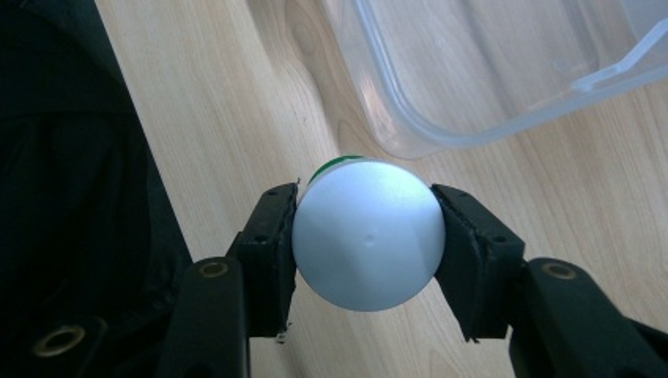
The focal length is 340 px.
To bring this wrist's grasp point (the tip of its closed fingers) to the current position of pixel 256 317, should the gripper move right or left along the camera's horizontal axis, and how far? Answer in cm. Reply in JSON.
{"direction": "left", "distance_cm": 2.6}

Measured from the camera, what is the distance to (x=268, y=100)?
0.247 meters

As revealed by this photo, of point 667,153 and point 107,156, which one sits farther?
point 107,156

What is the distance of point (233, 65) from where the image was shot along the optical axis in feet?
0.813

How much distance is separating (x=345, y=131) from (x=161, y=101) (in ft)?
0.442

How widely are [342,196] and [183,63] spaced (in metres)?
0.218

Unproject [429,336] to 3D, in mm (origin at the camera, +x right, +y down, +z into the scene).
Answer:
(68, 105, 242)

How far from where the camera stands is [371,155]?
0.247 meters

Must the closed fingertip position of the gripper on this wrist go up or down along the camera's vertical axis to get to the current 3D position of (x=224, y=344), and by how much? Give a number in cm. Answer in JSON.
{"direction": "down", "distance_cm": 1.6}

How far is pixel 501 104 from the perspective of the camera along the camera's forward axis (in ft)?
0.818

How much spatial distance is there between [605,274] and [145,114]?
13.89 inches

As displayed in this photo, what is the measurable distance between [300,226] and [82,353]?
1.87 inches

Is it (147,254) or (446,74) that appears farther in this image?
(147,254)

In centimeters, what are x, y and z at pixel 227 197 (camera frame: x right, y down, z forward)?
(-7.5, 0.6, 24.4)

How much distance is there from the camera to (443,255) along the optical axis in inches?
3.48

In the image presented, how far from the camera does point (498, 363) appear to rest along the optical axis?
24.2 cm

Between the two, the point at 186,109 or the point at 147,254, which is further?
the point at 147,254

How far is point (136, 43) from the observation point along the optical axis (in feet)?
0.812

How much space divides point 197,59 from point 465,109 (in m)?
0.198

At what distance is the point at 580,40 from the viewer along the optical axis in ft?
0.829

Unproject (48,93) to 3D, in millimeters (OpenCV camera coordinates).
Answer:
(-231, -77, 276)

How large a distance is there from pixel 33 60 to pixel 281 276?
1.099 ft

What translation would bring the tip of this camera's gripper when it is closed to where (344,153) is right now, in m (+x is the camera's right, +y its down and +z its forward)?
(-0.001, -0.032, 0.134)

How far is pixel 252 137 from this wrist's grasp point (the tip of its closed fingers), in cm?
15.5

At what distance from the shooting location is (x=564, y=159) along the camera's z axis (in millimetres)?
249
